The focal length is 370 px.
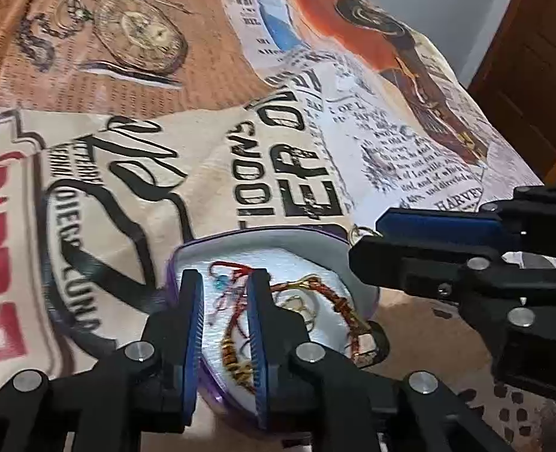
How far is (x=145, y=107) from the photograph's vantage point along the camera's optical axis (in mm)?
345

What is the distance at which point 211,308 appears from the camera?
0.16 metres

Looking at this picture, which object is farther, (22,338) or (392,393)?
(22,338)

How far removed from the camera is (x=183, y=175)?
0.761 ft

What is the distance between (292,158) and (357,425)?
20.9 centimetres

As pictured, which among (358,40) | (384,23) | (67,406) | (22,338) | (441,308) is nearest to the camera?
(67,406)

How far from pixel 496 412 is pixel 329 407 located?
0.14 m

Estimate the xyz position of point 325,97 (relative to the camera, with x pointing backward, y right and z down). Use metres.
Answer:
(-0.333, 0.047, -0.120)

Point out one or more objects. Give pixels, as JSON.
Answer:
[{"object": "braided bracelet", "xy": [338, 303]}, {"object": "little tray", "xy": [180, 259]}]

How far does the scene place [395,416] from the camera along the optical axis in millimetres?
70

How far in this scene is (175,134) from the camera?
0.29m

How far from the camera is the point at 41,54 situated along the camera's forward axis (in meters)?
0.29

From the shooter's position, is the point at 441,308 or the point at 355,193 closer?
the point at 441,308

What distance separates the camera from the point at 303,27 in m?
0.56

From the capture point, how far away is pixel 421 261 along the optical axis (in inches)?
4.55

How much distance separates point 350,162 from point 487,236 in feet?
0.53

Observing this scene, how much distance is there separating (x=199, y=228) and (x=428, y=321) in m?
0.14

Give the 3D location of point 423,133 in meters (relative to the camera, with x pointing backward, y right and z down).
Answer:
(-0.357, 0.155, -0.092)
